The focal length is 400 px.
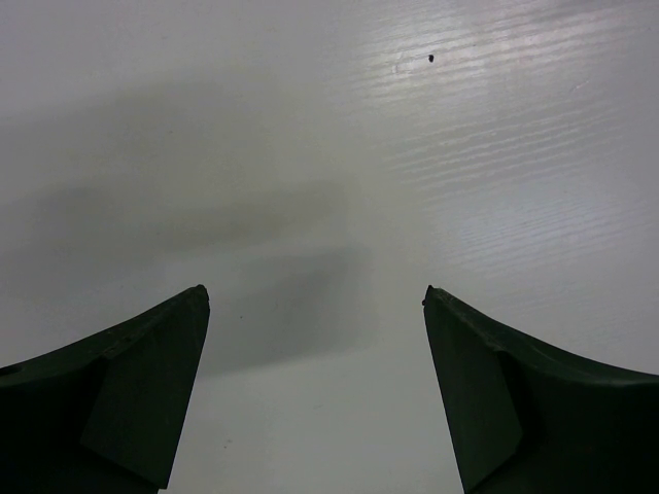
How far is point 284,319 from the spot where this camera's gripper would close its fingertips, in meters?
0.07

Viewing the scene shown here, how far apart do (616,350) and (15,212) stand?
0.33 m

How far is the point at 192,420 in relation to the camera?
0.772ft

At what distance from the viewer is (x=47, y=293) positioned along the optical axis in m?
0.20

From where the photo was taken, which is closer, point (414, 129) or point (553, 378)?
point (553, 378)

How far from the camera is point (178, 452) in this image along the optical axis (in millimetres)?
243

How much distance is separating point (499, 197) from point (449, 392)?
4.58 inches

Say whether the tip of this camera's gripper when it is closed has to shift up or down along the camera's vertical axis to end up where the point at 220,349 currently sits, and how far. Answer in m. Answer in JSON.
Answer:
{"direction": "down", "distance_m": 0.037}

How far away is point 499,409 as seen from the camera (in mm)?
84

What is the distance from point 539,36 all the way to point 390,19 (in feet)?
0.22

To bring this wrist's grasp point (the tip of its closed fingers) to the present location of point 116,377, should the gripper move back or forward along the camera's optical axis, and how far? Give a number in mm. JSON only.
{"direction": "back", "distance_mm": 61}

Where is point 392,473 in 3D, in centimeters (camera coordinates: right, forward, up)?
(3.8, 25.9, -14.7)

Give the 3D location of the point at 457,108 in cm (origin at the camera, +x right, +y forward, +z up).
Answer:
(5.7, 18.5, 6.4)

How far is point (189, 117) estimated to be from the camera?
0.18 m

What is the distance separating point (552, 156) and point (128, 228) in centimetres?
20.9

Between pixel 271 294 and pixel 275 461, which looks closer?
pixel 271 294

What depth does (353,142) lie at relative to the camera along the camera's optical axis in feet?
0.61

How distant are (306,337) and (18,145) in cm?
16.3

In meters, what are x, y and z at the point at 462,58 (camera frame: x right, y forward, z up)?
(0.057, 0.178, 0.084)

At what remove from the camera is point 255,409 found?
23.5 cm

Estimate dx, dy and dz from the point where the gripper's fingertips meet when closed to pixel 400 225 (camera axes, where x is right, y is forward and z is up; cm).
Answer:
(4.0, 5.3, 2.9)

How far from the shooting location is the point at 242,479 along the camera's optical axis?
0.830 ft

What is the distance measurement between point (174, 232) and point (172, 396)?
9.9 centimetres

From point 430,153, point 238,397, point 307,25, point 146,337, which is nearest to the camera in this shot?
point 146,337

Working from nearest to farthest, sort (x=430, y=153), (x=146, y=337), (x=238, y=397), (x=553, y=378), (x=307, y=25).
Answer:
(x=553, y=378) → (x=146, y=337) → (x=307, y=25) → (x=430, y=153) → (x=238, y=397)

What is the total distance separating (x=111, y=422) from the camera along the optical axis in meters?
0.09
